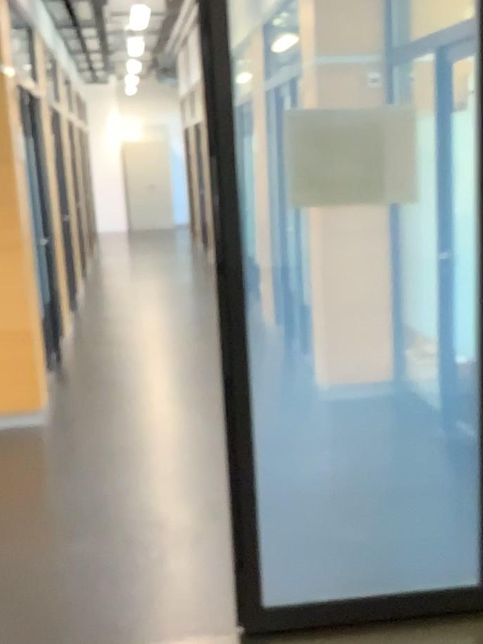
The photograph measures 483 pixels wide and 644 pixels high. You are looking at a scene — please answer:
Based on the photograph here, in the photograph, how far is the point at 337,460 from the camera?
3.68 m

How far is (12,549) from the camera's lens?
4.63 m

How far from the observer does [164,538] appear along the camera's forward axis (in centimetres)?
469

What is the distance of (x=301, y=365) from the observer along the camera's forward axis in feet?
12.0

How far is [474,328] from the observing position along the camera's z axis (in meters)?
3.67

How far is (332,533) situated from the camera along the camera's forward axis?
3.71 metres

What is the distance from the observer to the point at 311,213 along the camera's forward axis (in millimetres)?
3583

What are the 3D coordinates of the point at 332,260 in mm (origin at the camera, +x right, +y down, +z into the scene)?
(291, -193, 3606)

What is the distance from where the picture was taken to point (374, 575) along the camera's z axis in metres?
3.77

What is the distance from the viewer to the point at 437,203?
3613mm
